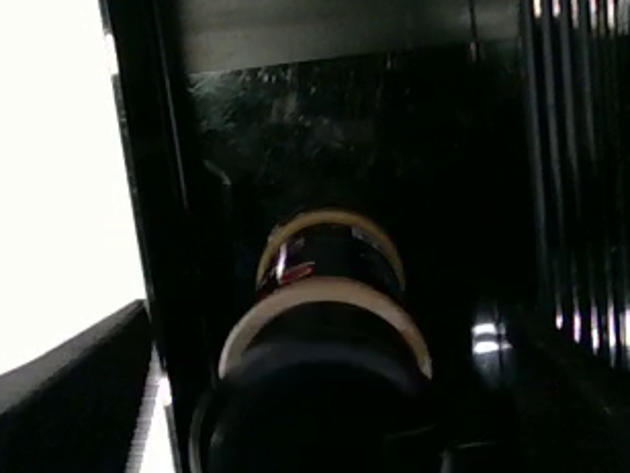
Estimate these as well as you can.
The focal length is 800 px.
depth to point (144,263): 0.174 m
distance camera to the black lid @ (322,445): 0.112 m
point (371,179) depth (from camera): 0.216 m
